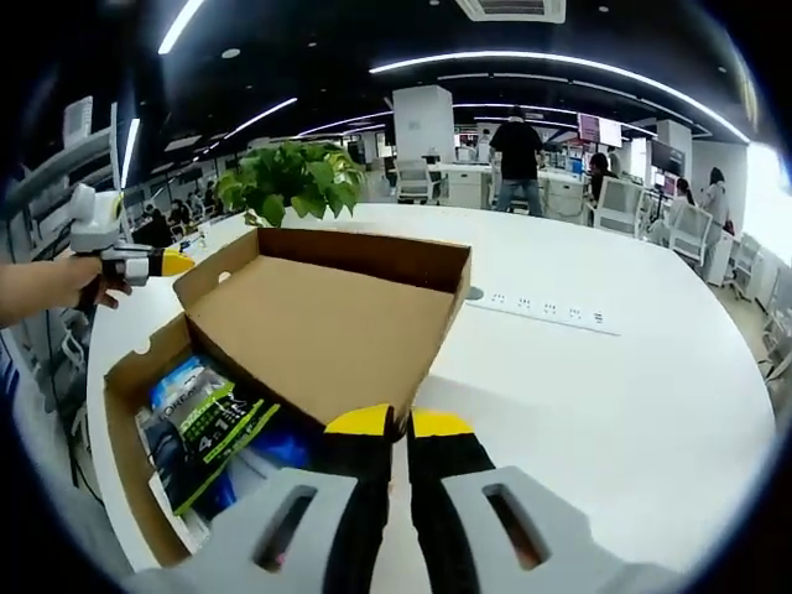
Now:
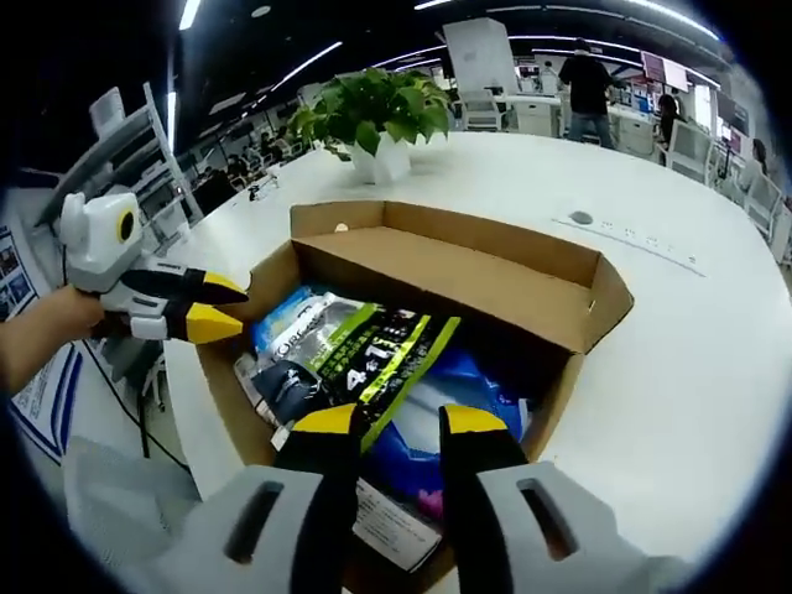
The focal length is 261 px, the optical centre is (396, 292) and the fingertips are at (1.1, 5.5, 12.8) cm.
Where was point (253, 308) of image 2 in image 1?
[152, 370]
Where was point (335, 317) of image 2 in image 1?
[207, 389]
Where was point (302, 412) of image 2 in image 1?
[169, 464]
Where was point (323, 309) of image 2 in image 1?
[201, 381]
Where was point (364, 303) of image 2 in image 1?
[227, 381]
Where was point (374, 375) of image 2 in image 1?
[216, 443]
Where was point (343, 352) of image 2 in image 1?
[202, 421]
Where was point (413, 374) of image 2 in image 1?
[238, 447]
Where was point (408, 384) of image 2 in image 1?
[233, 454]
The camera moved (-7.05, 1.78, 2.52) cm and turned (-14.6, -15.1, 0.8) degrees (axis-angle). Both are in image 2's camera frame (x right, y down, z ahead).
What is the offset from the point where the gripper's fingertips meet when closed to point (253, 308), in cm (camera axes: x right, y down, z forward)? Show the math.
In image 1: (152, 370)
Lens distortion: too large to triangulate
Depth by eye ~ 26.1 cm
Right of the camera ~ -16.1 cm
Down from the camera ~ 1.8 cm
From the fingertips = (right, down, depth) - fingertips = (-16.1, 1.8, 26.1) - (1.1, 5.5, 12.8) = (-17.2, -3.7, 13.3) cm
Is that point where the fingertips would close? no
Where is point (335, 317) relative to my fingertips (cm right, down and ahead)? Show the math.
In image 1: (207, 389)
Lens distortion: too large to triangulate
Depth by eye ~ 21.6 cm
Right of the camera = (x - centre x) * depth / focal length = (335 - 396) * 21.6 / 261 = -5.0 cm
Down from the camera = (y - centre y) * depth / focal length = (317 - 292) * 21.6 / 261 = 2.1 cm
From the fingertips = (right, down, depth) - fingertips = (-5.0, 2.1, 21.6) - (1.1, 5.5, 12.8) = (-6.1, -3.4, 8.8) cm
Is that point where the fingertips would close? no
